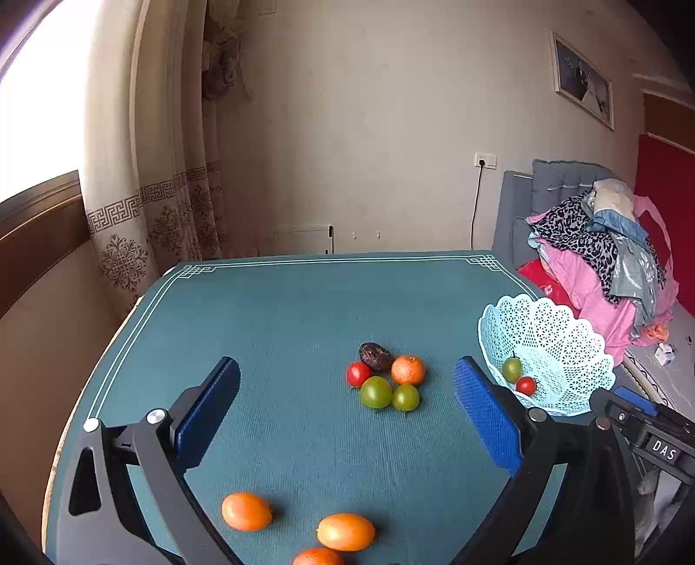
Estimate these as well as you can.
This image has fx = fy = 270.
**Question:** The light blue lattice basket vs the green tomato near <375, 393>, which is nearer the lens?
**Answer:** green tomato

